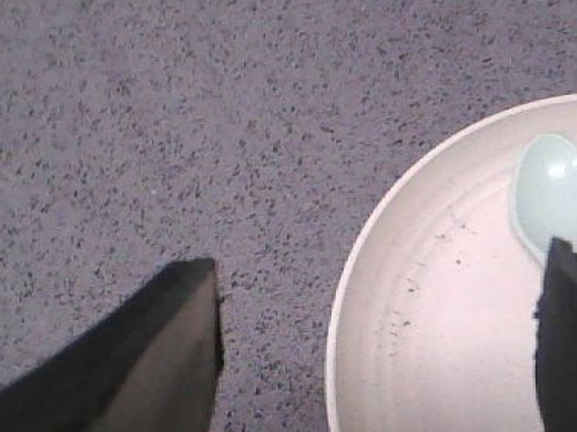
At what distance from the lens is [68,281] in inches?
12.50

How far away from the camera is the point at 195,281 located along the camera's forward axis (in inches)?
4.33

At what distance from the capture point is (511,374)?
260 mm

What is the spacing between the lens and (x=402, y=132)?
318 millimetres

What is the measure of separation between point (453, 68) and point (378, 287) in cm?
11.4

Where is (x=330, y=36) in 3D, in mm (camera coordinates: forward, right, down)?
(352, 20, -86)

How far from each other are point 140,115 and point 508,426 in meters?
0.208

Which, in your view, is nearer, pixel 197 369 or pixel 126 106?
pixel 197 369

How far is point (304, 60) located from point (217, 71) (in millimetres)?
42

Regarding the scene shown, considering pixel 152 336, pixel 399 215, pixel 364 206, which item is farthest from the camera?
pixel 364 206

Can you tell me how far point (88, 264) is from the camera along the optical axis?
319 millimetres

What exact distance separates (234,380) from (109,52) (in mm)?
182

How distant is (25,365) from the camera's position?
0.995 ft

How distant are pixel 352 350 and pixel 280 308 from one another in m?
0.042

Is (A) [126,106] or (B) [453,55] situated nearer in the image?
(B) [453,55]

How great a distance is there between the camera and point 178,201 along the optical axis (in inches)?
12.78

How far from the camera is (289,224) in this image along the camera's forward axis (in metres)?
0.309

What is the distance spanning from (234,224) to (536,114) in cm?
12.9

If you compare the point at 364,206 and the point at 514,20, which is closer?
the point at 364,206

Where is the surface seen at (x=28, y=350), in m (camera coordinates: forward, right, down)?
(0.306, -0.097, 0.049)

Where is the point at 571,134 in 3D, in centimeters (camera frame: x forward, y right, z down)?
(28.4, 11.0, -3.1)

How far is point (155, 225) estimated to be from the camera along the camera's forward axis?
1.053ft

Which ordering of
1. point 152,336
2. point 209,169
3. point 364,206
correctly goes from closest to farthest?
point 152,336 → point 364,206 → point 209,169
